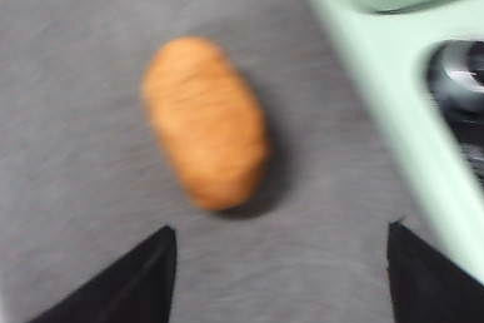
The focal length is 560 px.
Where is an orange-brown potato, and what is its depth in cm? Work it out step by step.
Position in the image: (204, 113)
Opposite edges: (169, 43), (247, 198)
Apparent span = √((247 - 169)² + (198 - 43)²) = 174 px
Actual span ≈ 8.8 cm
Depth = focal length × actual span / apparent span = 560 × 8.8 / 174 = 28.3 cm
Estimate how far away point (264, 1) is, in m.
0.35
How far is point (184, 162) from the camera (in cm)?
26.6
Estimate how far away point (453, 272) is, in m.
0.10
